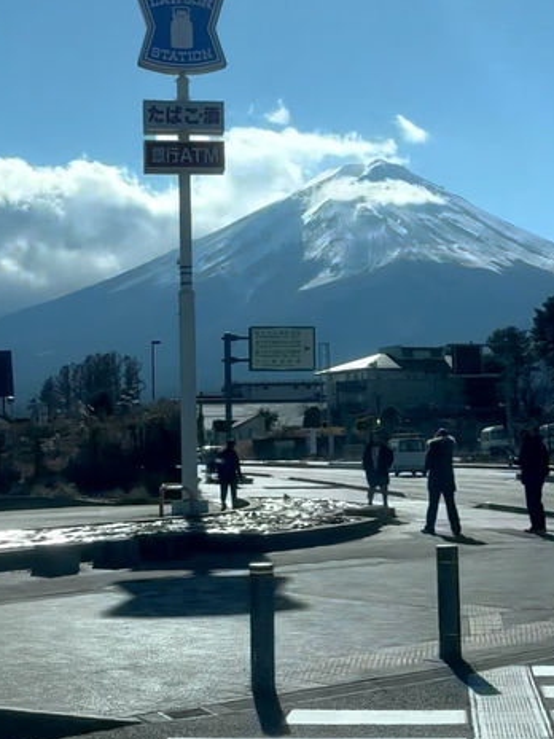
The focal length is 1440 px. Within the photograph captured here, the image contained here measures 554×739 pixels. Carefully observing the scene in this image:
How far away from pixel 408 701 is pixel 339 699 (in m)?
0.45

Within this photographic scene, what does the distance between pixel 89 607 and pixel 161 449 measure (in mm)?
32900

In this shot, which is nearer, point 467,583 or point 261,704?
point 261,704

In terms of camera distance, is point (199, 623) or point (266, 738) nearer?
point (266, 738)

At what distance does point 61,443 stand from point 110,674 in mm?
38097

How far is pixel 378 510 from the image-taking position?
26262mm

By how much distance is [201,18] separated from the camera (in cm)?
2572

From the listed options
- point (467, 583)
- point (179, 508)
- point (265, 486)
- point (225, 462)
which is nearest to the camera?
point (467, 583)

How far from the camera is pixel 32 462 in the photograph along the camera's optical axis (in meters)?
47.6

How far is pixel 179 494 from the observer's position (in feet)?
100

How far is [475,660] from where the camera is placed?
34.4 feet

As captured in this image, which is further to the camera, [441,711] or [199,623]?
[199,623]

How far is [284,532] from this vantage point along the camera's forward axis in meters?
20.0

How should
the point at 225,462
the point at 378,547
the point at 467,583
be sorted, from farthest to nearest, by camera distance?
1. the point at 225,462
2. the point at 378,547
3. the point at 467,583

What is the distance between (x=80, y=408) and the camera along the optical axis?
52.4 metres

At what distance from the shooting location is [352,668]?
10229mm

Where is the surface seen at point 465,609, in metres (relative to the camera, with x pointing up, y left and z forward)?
(-2.20, -1.74, 13.23)

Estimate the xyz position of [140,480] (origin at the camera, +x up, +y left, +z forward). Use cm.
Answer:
(-348, 428, 4587)

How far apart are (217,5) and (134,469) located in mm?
22688

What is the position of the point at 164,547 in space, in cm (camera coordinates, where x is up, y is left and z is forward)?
(-230, 145, 1891)

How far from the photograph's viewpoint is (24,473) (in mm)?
47062

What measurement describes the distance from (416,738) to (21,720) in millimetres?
2247

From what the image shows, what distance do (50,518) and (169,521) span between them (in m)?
6.85
